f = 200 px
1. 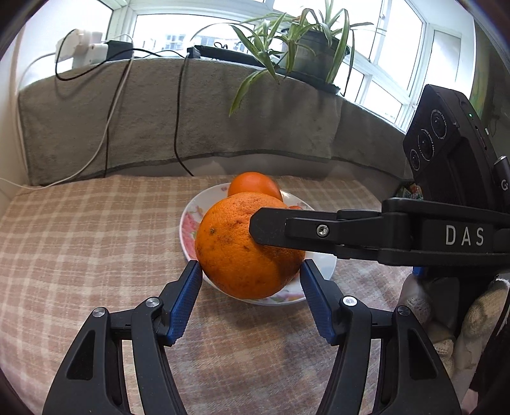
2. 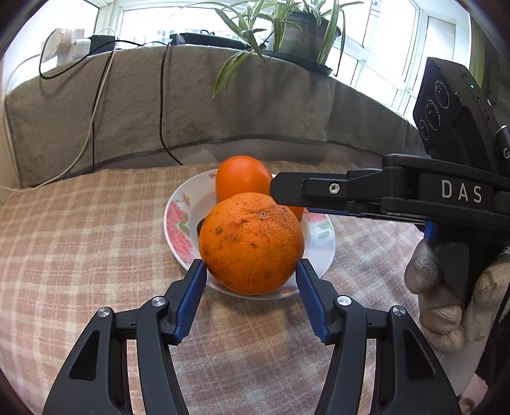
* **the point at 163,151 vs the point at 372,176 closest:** the point at 372,176
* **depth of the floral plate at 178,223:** 18.0 centimetres
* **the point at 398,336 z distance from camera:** 4.6 centimetres
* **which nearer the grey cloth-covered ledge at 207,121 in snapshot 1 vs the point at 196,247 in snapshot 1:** the point at 196,247 in snapshot 1
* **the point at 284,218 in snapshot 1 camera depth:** 9.1 centimetres
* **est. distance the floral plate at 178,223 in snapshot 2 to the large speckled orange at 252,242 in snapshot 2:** 10.2 centimetres
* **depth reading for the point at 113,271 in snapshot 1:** 16.1 centimetres
